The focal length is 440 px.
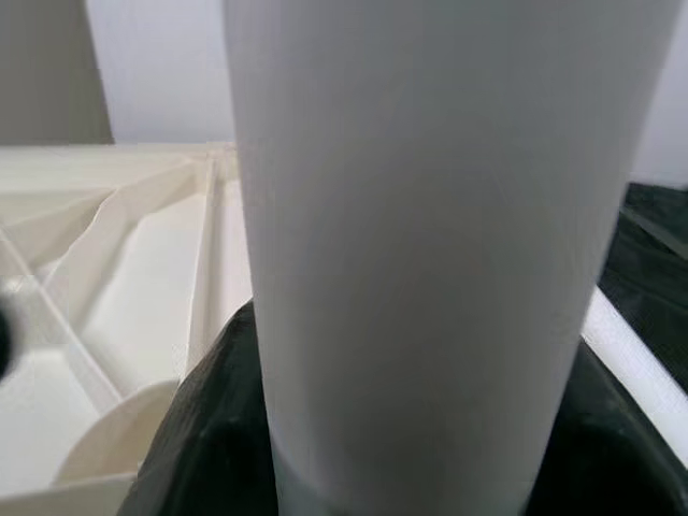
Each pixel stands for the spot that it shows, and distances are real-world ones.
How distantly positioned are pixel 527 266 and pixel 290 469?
0.04 m

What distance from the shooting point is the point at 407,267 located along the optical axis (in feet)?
0.16

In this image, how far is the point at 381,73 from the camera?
0.04 meters

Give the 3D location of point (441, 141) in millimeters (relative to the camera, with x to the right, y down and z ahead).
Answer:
(10, -11, 44)

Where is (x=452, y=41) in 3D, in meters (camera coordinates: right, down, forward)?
(0.010, -0.020, 0.041)

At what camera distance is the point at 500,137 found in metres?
0.04

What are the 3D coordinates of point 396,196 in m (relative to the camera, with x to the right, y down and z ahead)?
(0.005, -0.006, 0.047)

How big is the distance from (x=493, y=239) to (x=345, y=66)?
0.079 ft

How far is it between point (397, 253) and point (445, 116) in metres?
0.01

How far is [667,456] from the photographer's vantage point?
59 mm

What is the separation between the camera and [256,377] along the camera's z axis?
0.202ft

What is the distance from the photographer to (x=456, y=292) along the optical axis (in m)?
0.05

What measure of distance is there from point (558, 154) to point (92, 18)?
0.60 meters

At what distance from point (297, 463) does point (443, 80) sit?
50 mm

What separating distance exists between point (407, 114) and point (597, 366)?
0.05 metres

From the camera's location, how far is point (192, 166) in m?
0.41

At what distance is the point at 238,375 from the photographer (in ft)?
0.20

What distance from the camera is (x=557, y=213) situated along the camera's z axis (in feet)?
0.16
